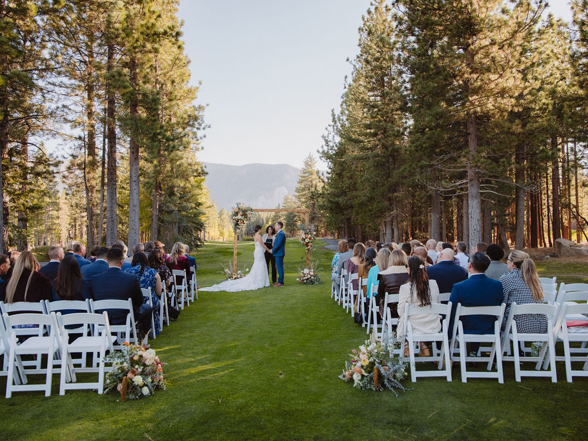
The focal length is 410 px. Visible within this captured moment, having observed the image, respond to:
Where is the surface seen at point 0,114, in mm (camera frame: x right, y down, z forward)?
(-7703, -2781, 10579)

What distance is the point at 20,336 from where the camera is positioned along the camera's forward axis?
518 cm

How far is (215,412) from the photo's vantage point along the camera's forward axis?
3885 mm

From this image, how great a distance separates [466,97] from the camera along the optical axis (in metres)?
15.3

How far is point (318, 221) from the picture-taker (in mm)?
58087

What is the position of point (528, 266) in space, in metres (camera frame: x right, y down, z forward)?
(2.90, 0.57, 5.16)

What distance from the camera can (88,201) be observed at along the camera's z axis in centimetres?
2190

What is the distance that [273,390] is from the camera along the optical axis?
4.42 m

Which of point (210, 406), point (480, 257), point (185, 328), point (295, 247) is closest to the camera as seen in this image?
point (210, 406)

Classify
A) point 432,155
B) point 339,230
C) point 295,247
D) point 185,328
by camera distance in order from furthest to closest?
point 339,230 > point 295,247 > point 432,155 > point 185,328

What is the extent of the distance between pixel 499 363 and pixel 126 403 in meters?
4.05

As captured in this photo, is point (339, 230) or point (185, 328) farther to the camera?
point (339, 230)

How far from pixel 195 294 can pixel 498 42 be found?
13137 millimetres

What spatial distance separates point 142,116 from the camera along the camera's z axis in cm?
1507

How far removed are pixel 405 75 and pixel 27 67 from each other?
54.1 ft

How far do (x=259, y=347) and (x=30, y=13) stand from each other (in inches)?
437

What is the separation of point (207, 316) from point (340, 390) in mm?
4656

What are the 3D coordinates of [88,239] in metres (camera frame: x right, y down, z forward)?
(-11.10, 1.05, 21.90)

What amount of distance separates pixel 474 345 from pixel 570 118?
37.5ft

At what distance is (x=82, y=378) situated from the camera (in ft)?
16.1

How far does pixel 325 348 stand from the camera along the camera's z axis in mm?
6019

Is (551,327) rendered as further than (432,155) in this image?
No

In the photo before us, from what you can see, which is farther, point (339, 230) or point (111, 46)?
point (339, 230)
